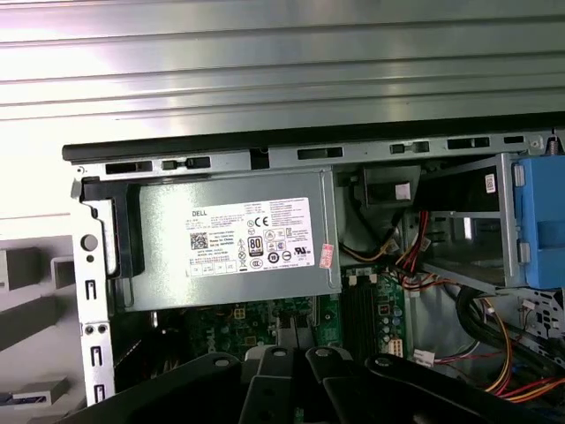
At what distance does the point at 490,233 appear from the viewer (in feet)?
1.219

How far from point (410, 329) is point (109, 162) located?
33.0 centimetres

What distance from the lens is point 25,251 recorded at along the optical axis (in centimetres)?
34.2

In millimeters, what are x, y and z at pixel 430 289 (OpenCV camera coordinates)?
(164, 77, 382)

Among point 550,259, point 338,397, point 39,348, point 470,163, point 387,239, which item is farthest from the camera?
point 39,348

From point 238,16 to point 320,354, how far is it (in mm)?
364

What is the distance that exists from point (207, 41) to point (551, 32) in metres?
0.372

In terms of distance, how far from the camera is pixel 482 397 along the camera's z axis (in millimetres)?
85

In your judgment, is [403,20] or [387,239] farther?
[403,20]

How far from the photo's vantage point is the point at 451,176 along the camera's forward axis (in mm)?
284

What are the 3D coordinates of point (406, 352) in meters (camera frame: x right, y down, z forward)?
(0.133, 0.141, 0.367)

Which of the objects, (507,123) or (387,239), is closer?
(507,123)

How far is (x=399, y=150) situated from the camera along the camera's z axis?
21.0cm

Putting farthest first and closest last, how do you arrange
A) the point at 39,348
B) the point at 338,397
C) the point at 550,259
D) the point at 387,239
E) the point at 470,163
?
the point at 39,348, the point at 387,239, the point at 470,163, the point at 550,259, the point at 338,397

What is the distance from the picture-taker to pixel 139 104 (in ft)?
1.197

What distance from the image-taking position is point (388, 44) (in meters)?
0.372

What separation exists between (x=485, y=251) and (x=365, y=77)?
8.83 inches

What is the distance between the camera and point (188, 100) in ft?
1.202

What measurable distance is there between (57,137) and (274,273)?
297 millimetres

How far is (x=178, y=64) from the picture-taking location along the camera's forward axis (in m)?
0.365

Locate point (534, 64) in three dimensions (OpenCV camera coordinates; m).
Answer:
(0.277, -0.169, 0.377)

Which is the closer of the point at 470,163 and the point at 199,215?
the point at 199,215

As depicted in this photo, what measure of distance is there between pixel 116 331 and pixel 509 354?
12.75 inches
